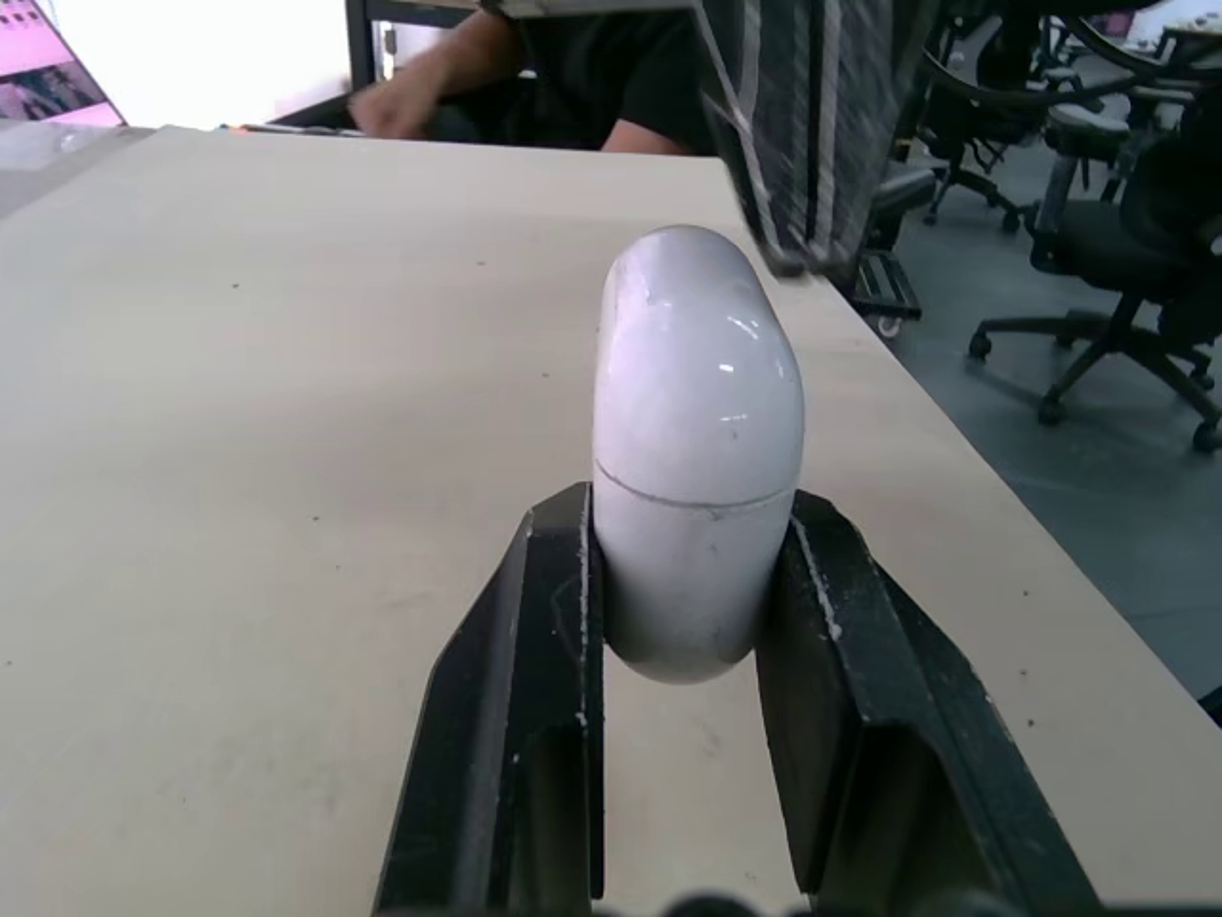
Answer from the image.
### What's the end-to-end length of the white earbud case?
About 2 in.

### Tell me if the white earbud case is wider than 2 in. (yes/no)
No.

